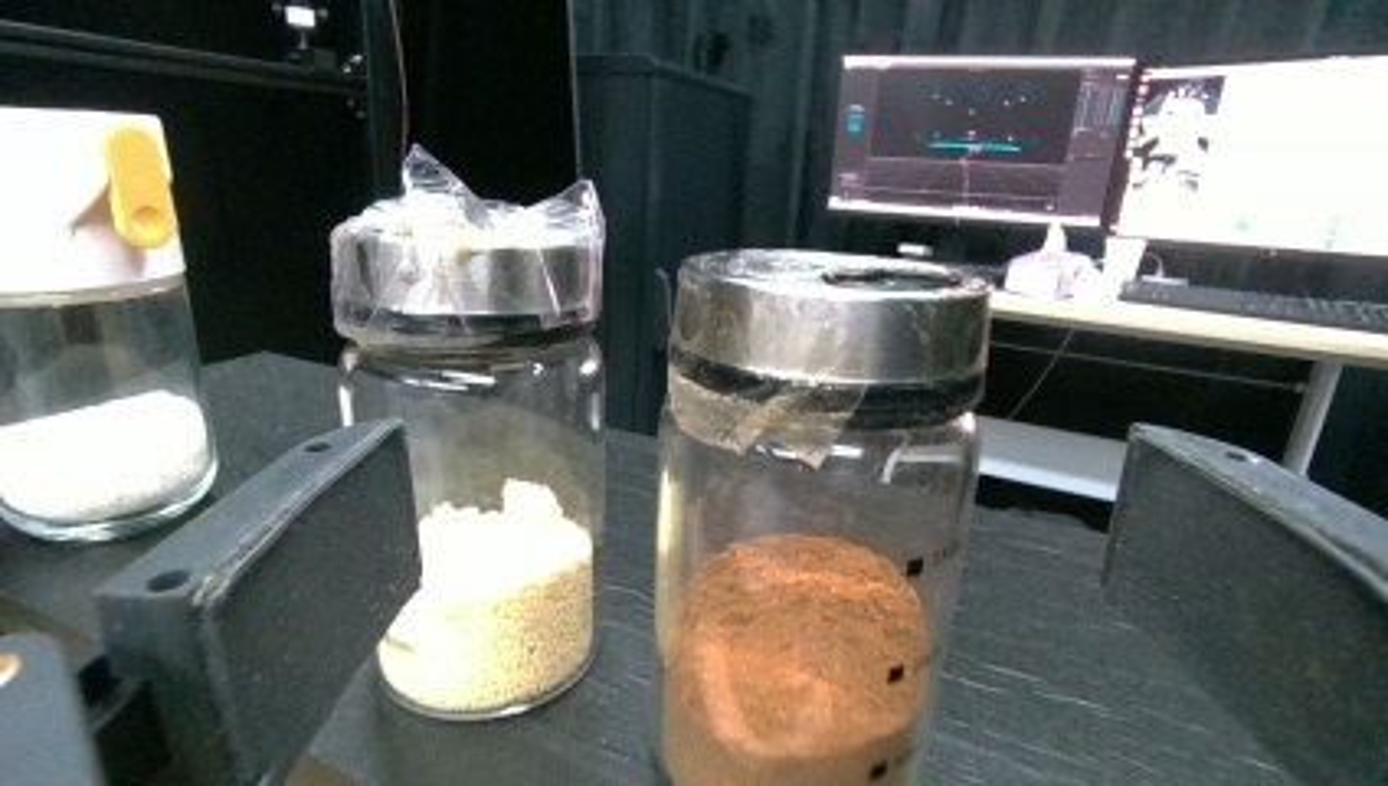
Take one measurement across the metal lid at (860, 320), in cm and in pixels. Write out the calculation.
Actual span ≈ 5.0 cm
Edges: (677, 304), (987, 332)
Apparent span = √((987 − 677)² + (332 − 304)²) = 311 px
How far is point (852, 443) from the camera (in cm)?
10.7
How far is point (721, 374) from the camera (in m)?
0.11
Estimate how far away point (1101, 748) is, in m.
0.16
